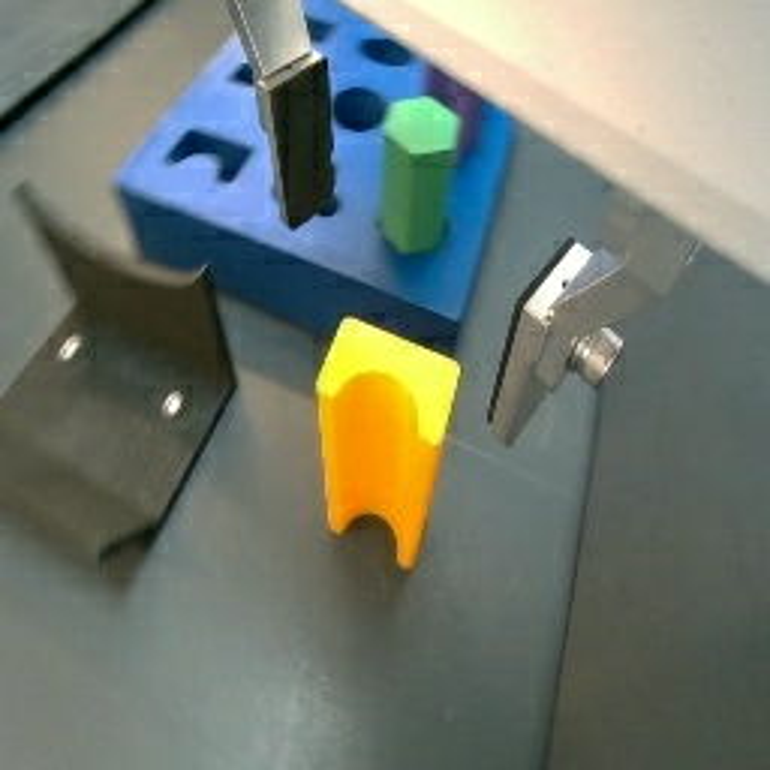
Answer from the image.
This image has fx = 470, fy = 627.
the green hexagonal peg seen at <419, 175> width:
35 mm
